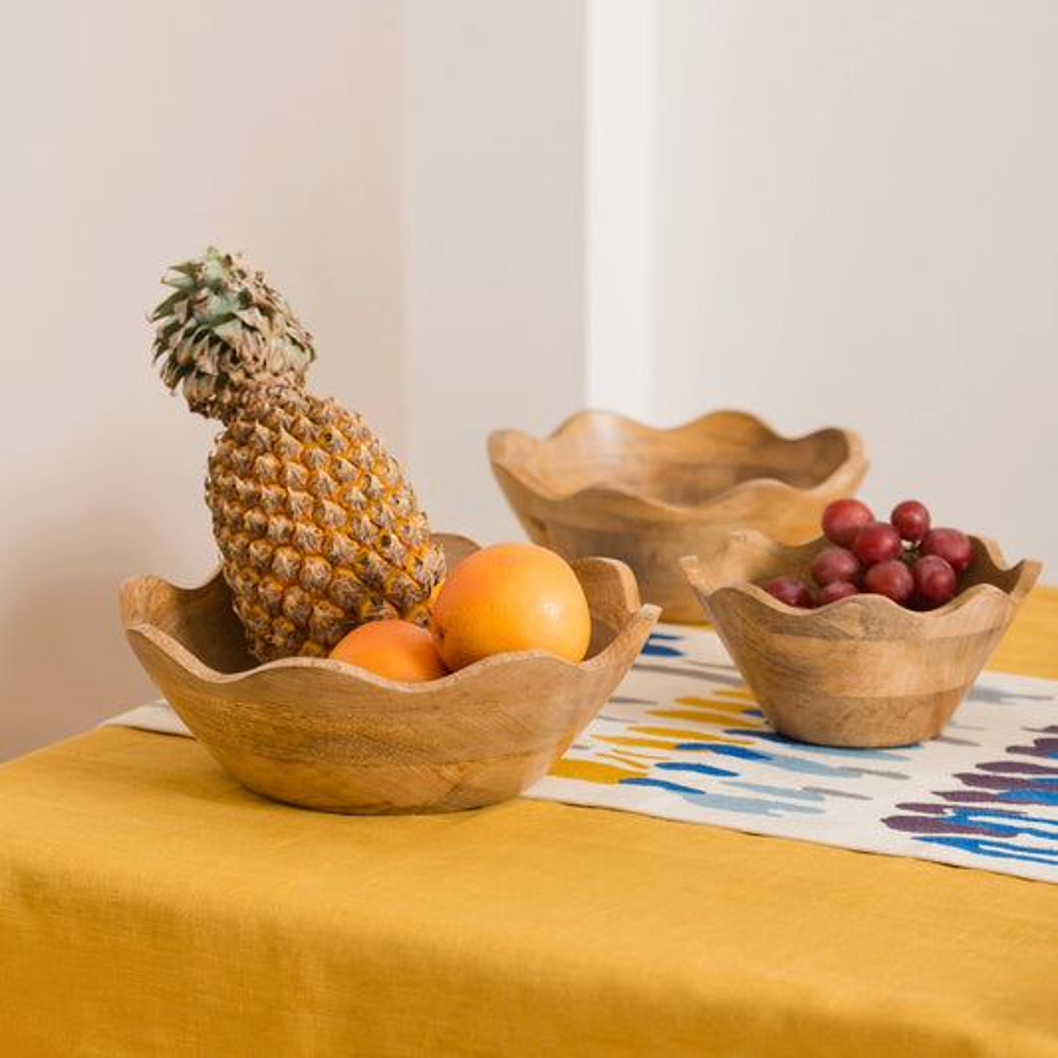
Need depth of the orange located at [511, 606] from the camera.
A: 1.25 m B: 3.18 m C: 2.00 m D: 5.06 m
A
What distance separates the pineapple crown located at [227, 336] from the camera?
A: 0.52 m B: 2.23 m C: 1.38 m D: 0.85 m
C
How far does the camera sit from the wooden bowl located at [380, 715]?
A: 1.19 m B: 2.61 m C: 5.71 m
A
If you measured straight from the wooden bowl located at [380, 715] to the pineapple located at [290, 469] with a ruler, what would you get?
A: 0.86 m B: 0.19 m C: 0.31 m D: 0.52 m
B
